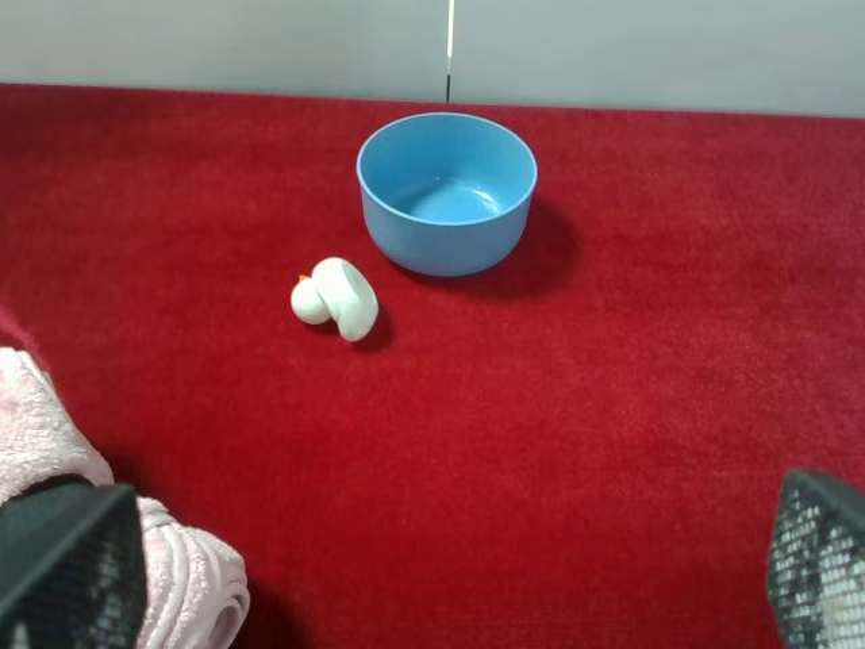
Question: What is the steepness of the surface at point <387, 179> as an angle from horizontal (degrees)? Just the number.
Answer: 73

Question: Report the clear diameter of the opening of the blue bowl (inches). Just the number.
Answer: 4

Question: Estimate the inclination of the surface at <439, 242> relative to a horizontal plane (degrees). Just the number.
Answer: 81

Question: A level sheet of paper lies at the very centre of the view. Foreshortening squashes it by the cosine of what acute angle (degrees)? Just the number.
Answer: 41

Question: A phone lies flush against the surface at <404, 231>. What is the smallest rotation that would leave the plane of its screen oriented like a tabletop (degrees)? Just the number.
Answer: 81

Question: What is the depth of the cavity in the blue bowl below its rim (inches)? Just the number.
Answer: 2

